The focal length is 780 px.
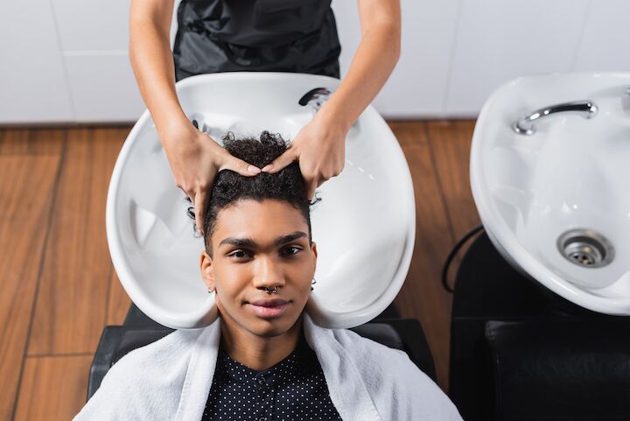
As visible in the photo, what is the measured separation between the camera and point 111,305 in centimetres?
213

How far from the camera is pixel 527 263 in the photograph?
1327 millimetres

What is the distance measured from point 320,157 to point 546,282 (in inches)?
17.6

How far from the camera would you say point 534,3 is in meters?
2.25

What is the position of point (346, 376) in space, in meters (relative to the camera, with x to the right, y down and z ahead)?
(0.05, 0.28, 1.29)

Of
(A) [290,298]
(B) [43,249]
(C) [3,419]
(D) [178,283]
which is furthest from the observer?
(B) [43,249]

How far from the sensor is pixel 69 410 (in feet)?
6.24

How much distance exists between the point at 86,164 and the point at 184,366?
136 centimetres

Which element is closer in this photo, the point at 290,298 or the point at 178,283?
the point at 290,298

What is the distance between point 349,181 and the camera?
150cm

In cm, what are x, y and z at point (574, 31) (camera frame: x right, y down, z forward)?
(77, -53, 232)

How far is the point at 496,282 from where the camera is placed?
177cm

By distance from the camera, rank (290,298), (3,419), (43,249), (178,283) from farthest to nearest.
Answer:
(43,249), (3,419), (178,283), (290,298)

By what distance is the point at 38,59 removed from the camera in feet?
7.63

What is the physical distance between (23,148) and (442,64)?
4.45 ft

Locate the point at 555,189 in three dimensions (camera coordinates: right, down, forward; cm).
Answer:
(48, -4, 156)

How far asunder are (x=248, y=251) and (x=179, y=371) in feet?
0.87

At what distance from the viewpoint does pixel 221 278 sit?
1.17 m

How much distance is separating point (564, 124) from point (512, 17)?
0.83m

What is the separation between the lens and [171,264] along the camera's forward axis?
1377 millimetres

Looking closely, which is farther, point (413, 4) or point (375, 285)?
point (413, 4)

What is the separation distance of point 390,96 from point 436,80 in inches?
6.0

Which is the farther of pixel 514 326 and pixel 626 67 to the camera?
pixel 626 67
